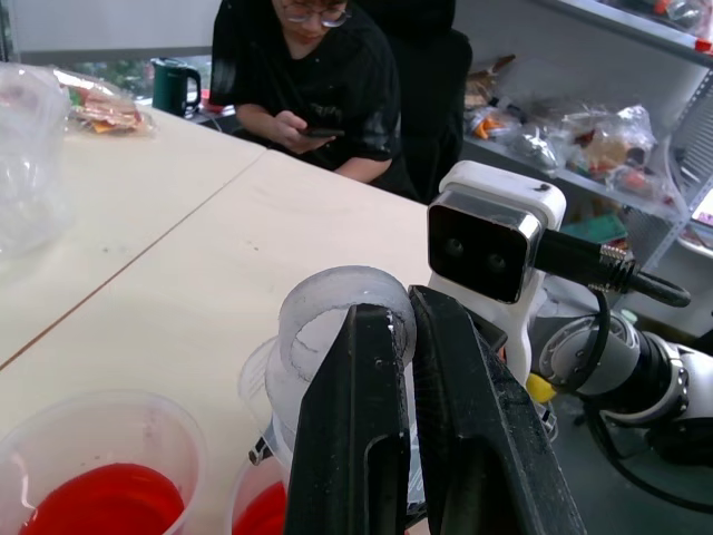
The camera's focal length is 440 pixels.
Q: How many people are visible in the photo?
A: One person
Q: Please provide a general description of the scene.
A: A black gripper holds a translucent, round-rimmed object beside a pale table, with clear containers of red contents below it. A person in dark clothing sits on the far side of the table holding a phone. A white robotic arm with a camera-like device stands to the right, and shelves holding plastic bags and assorted items are in the background.
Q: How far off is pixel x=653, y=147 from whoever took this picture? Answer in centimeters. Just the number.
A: 138.6
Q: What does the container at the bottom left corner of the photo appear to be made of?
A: Clear plastic
